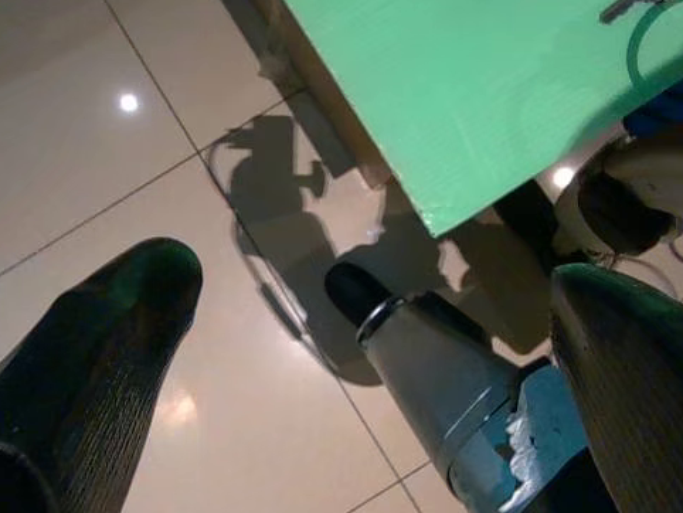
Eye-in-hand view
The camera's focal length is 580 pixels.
Depth reading at the surface at (140,363)? No need to be exact.
0.08 m
Pick the farther one: the surface at (211,58) or the surface at (602,65).
the surface at (211,58)
Which is farther out, the surface at (238,373) or the surface at (145,427)?
the surface at (238,373)
How far away does the surface at (282,491) sit from the point where this was shot? No need to be exact.
0.77 m
Can you tell how far the surface at (376,201) is from the camera? No need to be exact.
0.78 m
What is the Euclidean distance between the surface at (238,373) and the surface at (376,201)? No need to be exact.
0.29 m
